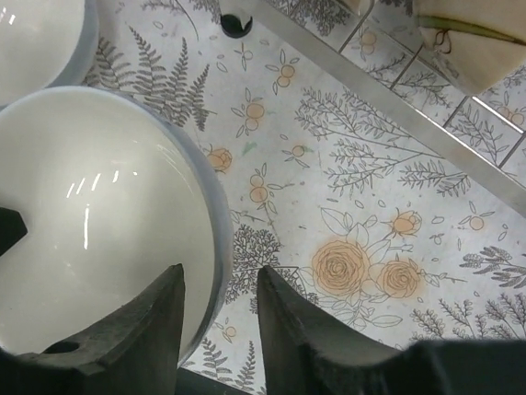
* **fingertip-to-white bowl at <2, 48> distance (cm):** 24.3
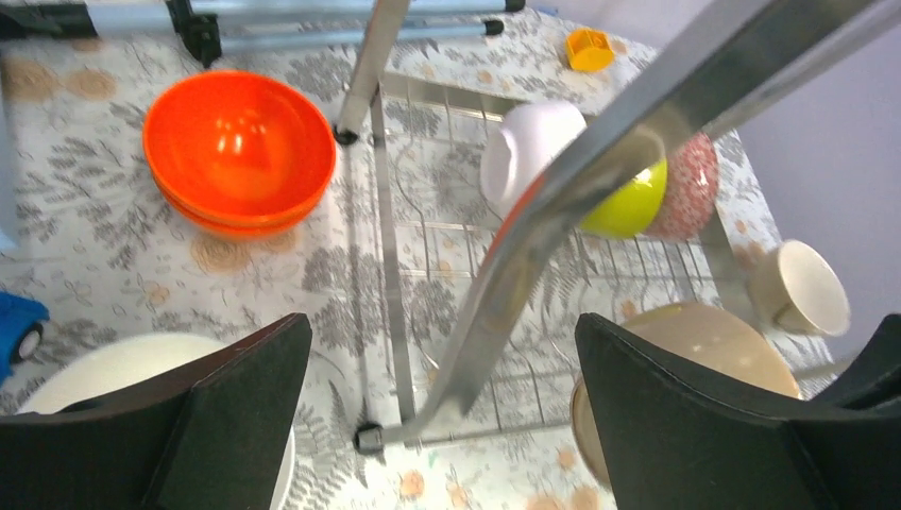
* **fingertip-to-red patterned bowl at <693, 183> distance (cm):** 31.5
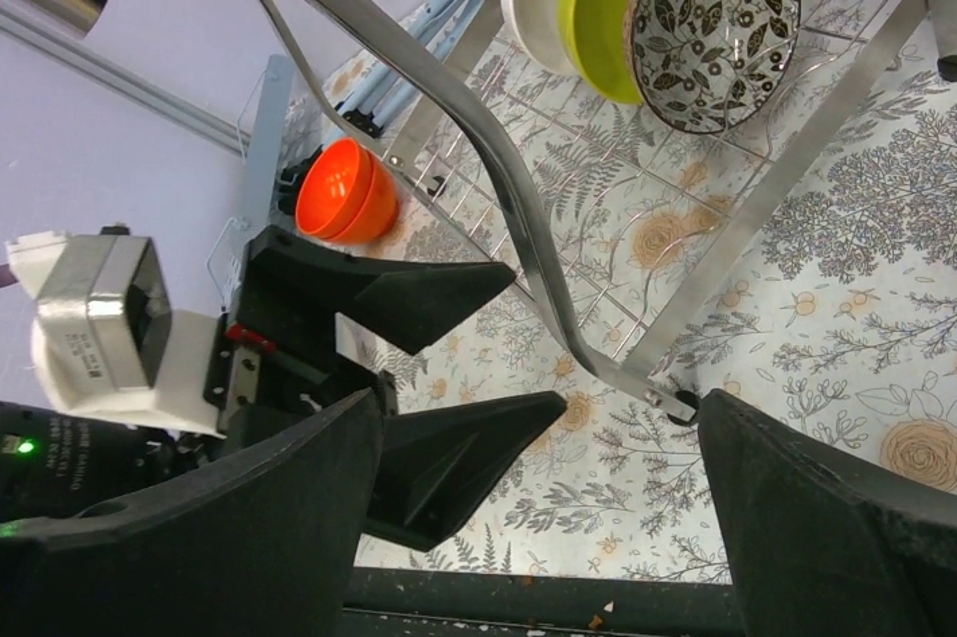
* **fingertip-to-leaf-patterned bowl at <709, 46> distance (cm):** 32.9
